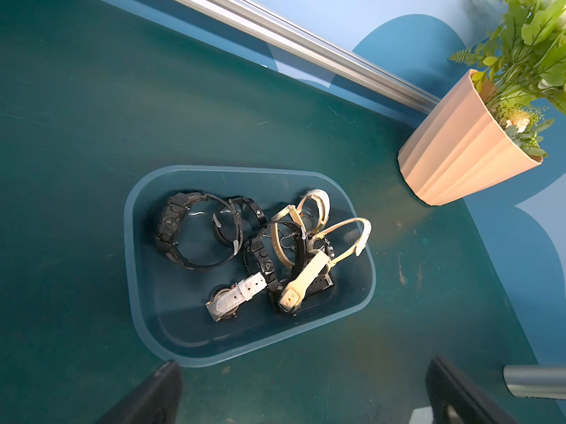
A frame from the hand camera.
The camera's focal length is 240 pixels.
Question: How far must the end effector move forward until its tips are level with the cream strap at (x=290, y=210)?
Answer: About 20.8 cm.

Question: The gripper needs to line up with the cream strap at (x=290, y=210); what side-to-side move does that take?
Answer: Left: 1.7 cm.

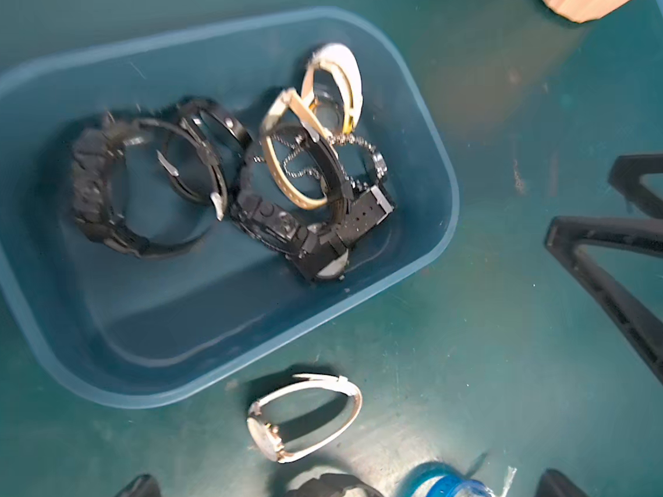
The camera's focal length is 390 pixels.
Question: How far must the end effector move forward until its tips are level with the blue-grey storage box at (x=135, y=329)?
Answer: About 12.3 cm.

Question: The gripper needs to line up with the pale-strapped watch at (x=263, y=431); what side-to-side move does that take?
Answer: Left: 5.0 cm.

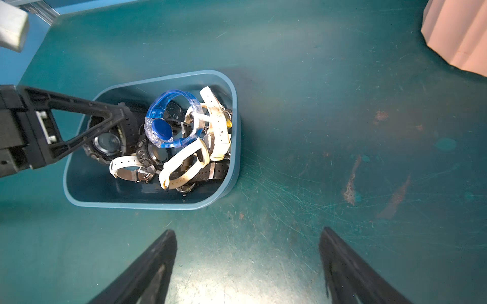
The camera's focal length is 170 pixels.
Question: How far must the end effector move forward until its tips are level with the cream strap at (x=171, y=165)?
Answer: About 11.9 cm.

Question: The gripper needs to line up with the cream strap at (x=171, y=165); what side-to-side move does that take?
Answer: Left: 9.0 cm.

